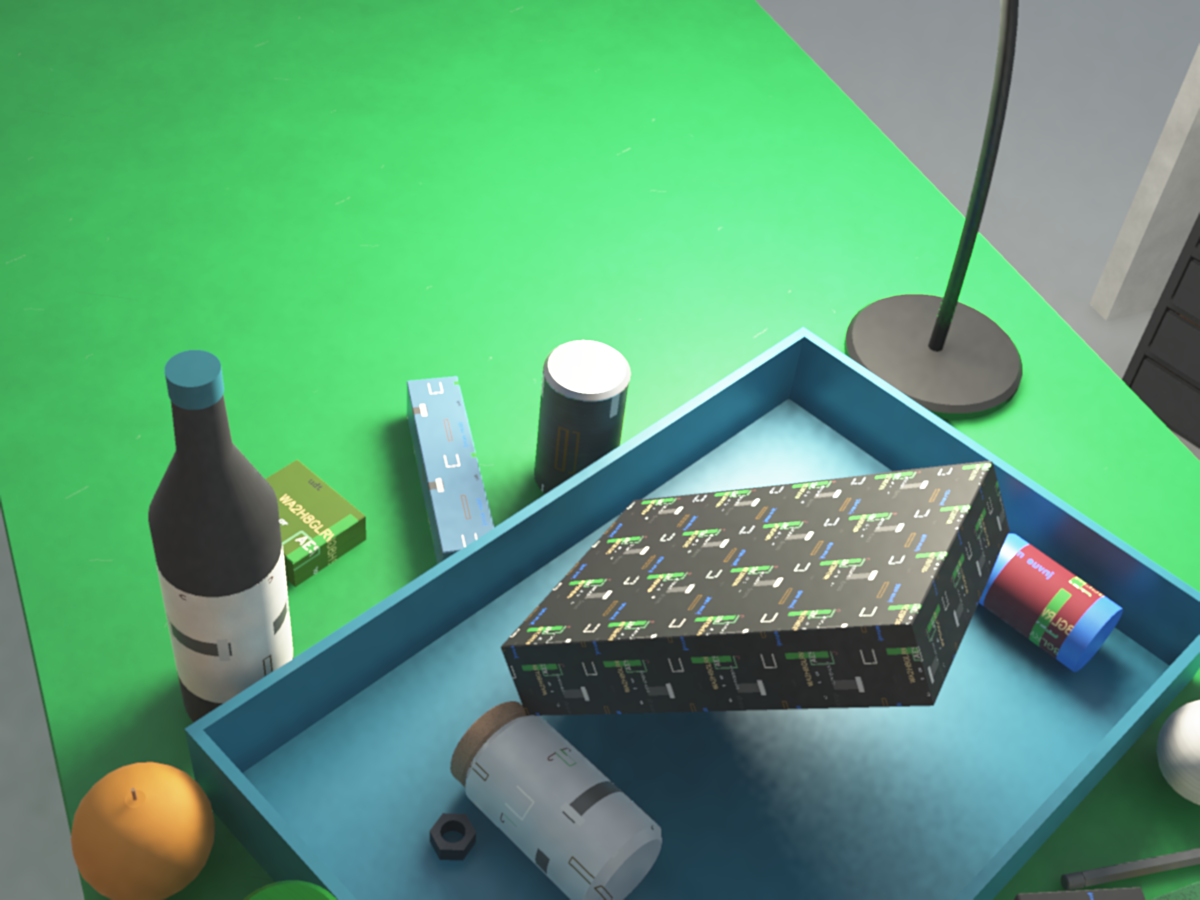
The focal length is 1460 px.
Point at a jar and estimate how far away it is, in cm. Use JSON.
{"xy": [555, 804], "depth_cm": 89.1}
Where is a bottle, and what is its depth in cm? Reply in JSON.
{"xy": [216, 547], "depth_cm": 85.0}
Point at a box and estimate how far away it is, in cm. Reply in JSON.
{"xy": [447, 465], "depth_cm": 112.4}
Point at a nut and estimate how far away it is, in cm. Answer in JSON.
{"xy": [449, 825], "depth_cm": 94.0}
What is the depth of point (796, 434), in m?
1.24
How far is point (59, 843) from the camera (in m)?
1.91
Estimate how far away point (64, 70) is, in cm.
152.6
